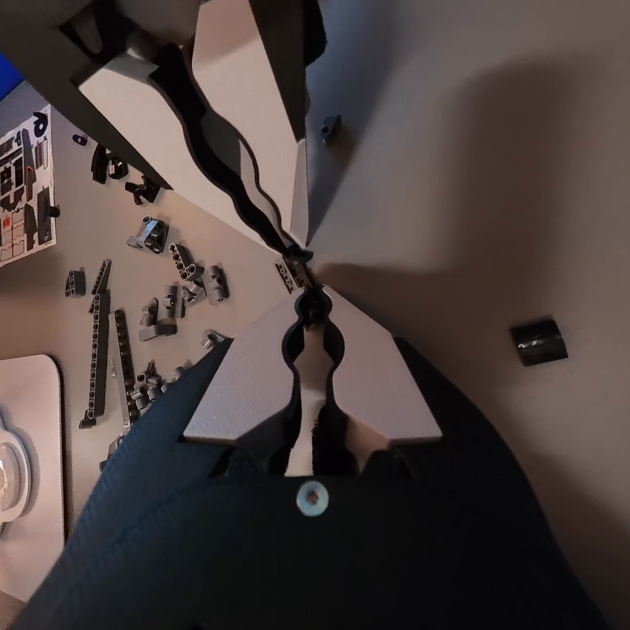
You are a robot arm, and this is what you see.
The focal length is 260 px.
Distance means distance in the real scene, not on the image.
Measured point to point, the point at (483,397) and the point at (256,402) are 4.4 inches apart.
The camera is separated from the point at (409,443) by 2.5 inches.
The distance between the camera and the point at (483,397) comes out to 4.9 inches.
